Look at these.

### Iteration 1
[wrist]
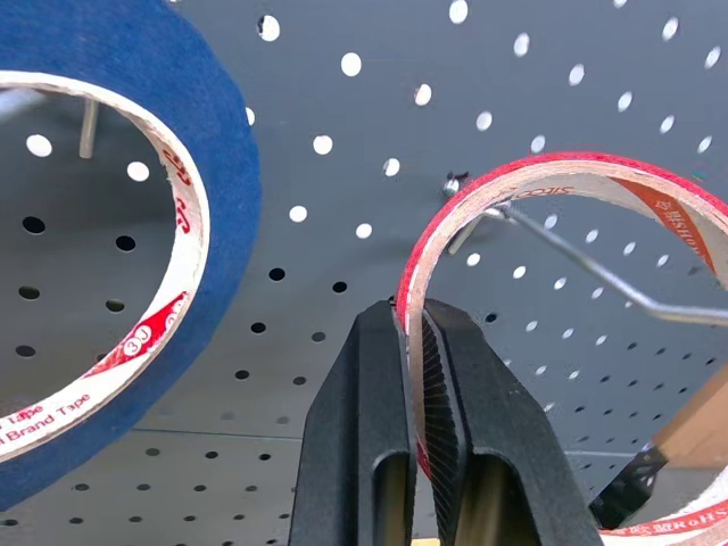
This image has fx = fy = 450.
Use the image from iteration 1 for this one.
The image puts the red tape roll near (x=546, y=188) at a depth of 91 mm.

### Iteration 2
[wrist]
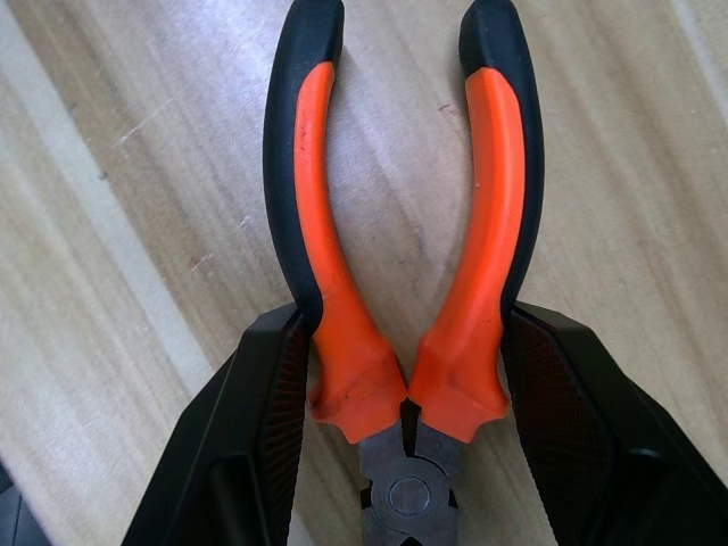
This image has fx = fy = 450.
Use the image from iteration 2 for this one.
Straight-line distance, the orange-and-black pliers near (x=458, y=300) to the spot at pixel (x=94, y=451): 94 mm.
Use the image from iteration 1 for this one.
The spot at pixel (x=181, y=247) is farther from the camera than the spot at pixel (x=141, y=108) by 28 mm.

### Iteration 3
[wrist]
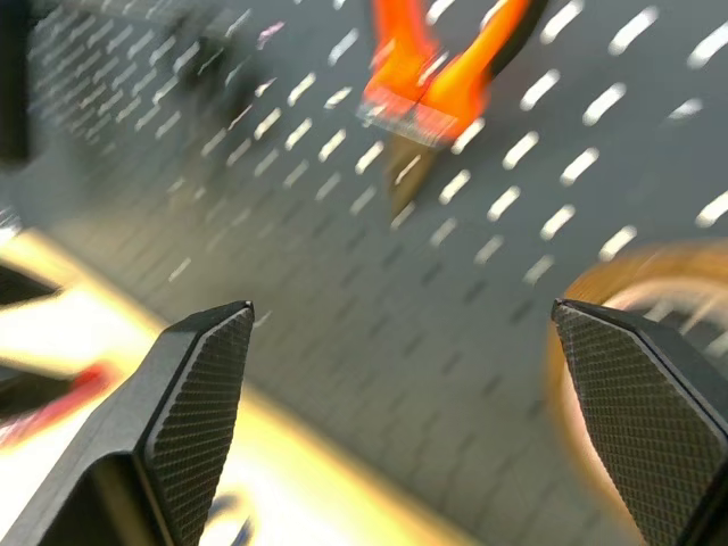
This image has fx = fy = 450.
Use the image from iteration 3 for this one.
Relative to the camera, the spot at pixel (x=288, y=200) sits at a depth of 256 mm.
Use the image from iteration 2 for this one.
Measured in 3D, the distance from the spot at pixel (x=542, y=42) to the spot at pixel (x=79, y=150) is 116 mm.

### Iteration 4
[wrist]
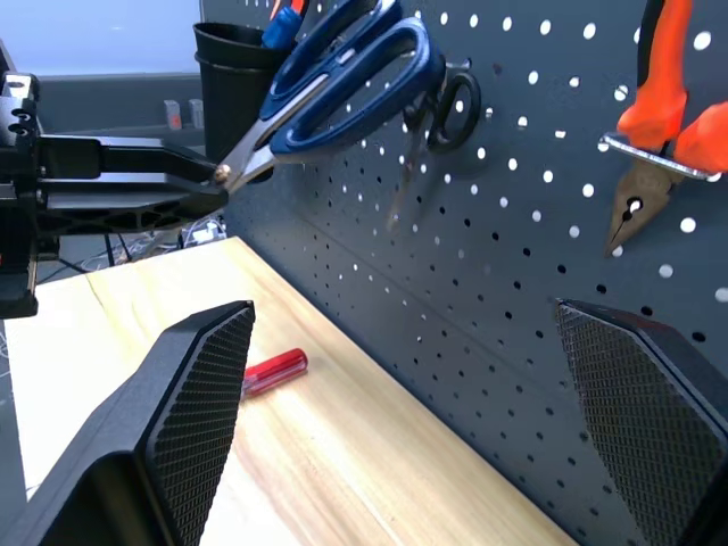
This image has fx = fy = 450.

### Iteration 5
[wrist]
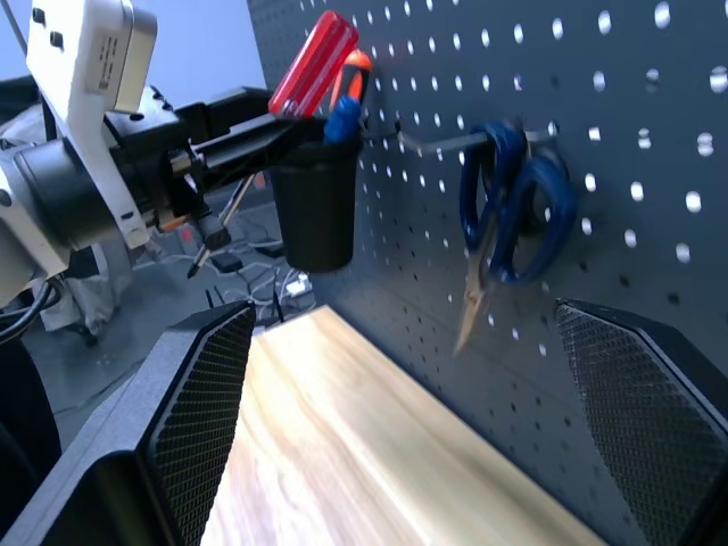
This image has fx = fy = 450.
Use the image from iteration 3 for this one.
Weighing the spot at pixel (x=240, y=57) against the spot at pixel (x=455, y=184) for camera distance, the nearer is the spot at pixel (x=455, y=184).

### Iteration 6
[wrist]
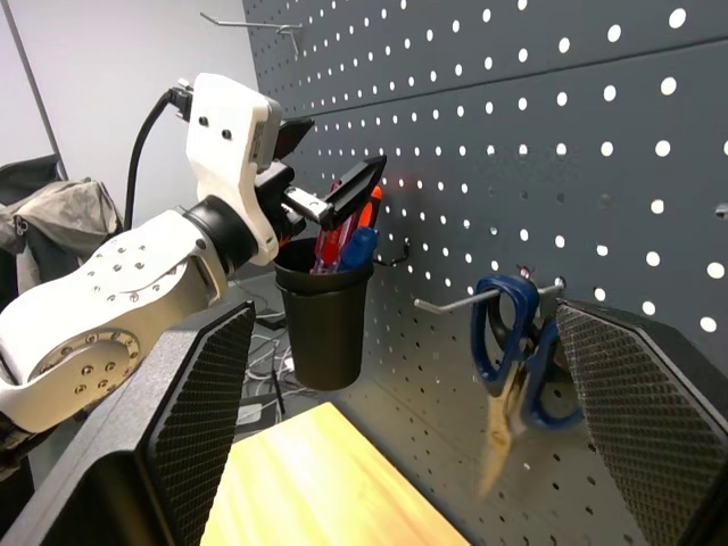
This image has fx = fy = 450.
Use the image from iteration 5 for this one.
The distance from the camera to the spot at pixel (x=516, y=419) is 336 mm.
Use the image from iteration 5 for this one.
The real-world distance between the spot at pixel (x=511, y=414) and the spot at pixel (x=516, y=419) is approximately 6 mm.
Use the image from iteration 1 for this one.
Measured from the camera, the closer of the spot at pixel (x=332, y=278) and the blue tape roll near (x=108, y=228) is the blue tape roll near (x=108, y=228).
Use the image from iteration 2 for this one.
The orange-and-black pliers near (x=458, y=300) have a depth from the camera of 95 mm.
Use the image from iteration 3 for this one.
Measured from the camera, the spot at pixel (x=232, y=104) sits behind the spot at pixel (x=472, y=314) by 37 mm.
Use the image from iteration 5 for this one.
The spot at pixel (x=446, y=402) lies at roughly 431 mm from the camera.
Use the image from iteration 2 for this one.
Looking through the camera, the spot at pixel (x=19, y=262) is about 105 mm away.
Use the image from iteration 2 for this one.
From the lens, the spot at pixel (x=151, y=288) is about 107 mm away.
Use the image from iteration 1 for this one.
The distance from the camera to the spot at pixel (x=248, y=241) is 134 mm.
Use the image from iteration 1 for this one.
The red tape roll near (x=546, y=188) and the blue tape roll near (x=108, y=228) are 122 mm apart.
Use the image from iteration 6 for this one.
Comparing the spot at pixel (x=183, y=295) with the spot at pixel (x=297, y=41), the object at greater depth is the spot at pixel (x=297, y=41).
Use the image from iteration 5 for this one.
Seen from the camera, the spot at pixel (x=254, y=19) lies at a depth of 490 mm.
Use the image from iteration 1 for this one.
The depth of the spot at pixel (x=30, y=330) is 144 mm.
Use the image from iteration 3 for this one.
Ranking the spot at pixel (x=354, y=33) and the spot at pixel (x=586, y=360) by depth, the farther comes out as the spot at pixel (x=354, y=33).
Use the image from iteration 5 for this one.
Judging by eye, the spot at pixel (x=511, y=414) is 340 mm from the camera.
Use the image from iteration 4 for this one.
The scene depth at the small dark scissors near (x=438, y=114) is 268 mm.
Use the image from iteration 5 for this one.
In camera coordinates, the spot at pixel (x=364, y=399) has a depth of 469 mm.
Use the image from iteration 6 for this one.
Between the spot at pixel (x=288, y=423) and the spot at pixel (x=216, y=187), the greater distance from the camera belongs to the spot at pixel (x=288, y=423).
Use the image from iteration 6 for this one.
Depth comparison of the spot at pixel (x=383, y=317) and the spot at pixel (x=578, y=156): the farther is the spot at pixel (x=383, y=317).
